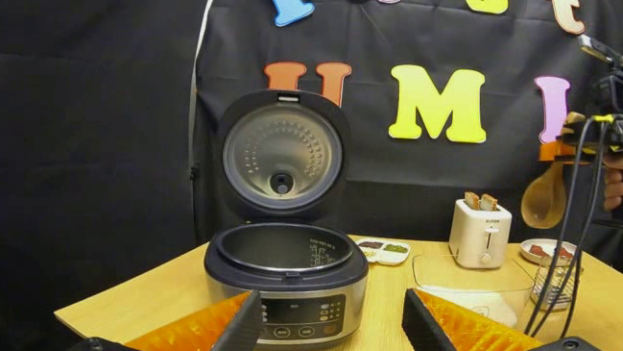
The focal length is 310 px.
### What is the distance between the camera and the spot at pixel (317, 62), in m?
1.006 m, roughly.

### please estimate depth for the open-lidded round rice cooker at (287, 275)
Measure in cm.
It's 33.8 cm away.

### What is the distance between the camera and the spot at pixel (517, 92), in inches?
Looks like 33.4 in.

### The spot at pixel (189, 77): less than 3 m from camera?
Yes.

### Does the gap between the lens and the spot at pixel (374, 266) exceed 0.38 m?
Yes.

